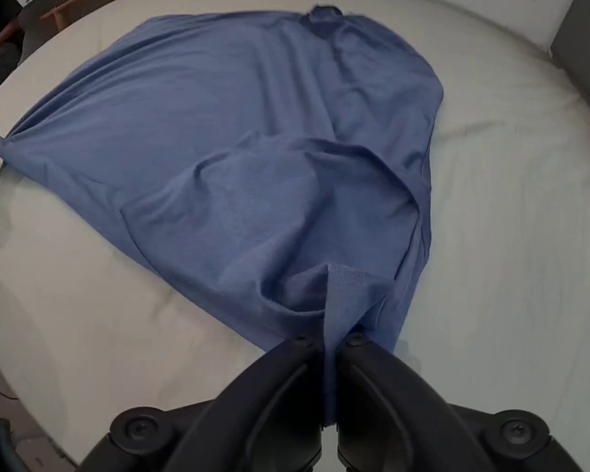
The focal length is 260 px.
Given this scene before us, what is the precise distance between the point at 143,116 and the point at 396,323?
1.081 feet

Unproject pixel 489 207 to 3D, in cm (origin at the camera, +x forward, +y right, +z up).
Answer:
(21.1, 19.0, 2.5)

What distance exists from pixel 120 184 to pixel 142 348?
148 millimetres

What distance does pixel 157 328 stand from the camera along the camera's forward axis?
169 millimetres

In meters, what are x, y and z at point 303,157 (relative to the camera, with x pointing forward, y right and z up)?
(0.215, 0.006, 0.066)

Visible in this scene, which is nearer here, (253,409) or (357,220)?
(253,409)

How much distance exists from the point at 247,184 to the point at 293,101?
0.390 feet

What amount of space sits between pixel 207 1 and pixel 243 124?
2.031 feet

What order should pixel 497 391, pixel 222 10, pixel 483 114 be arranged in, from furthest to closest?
pixel 222 10
pixel 483 114
pixel 497 391

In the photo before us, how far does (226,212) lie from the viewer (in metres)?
0.197

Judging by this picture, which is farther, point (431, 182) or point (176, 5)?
point (176, 5)

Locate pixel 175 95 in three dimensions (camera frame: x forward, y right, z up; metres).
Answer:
(0.274, -0.151, 0.165)

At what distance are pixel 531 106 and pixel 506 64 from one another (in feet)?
0.656

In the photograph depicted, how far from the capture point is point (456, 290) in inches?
6.94

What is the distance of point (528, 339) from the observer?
0.491 ft

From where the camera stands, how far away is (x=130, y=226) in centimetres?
19.3

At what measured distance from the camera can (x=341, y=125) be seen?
24.2 cm

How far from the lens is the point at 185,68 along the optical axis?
11.82 inches

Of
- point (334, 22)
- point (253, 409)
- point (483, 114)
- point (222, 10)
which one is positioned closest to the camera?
point (253, 409)

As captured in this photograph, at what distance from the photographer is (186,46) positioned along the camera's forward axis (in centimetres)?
33.4

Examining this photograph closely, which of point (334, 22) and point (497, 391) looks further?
point (334, 22)

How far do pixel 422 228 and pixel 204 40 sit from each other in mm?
431

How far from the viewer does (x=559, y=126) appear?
294 millimetres
